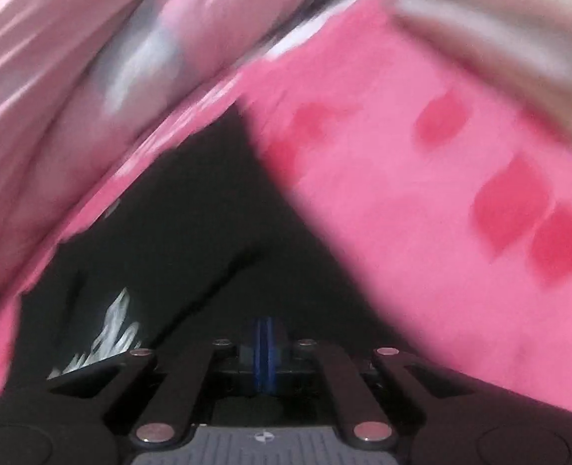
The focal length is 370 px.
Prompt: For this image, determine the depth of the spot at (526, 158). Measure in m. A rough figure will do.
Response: Approximately 0.16 metres

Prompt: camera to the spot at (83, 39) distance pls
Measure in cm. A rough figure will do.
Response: Approximately 40 centimetres

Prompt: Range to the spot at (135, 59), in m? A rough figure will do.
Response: Approximately 0.44 metres

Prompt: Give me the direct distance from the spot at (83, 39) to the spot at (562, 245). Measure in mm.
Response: Approximately 546 millimetres

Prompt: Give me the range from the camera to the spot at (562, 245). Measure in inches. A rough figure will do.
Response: Approximately 5 inches

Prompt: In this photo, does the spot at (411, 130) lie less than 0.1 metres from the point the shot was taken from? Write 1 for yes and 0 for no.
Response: 0

